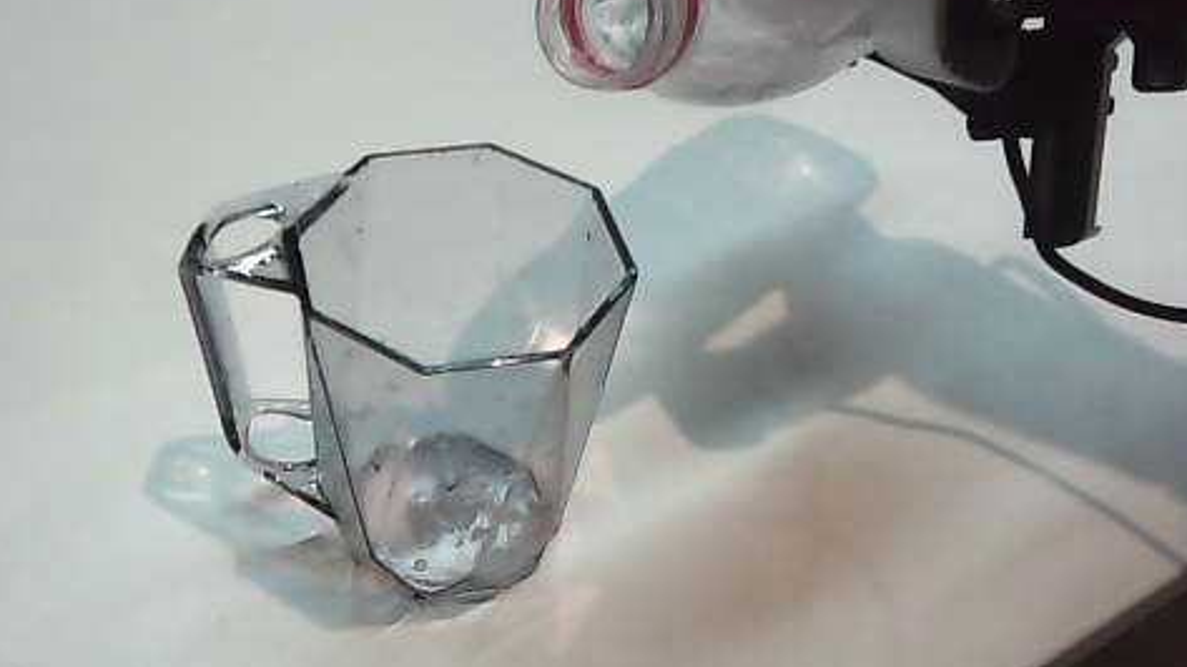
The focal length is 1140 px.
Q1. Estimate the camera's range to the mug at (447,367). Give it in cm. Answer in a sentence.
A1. The mug at (447,367) appears at a camera distance of 24.3 centimeters.

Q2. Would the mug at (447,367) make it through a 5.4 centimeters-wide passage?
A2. no

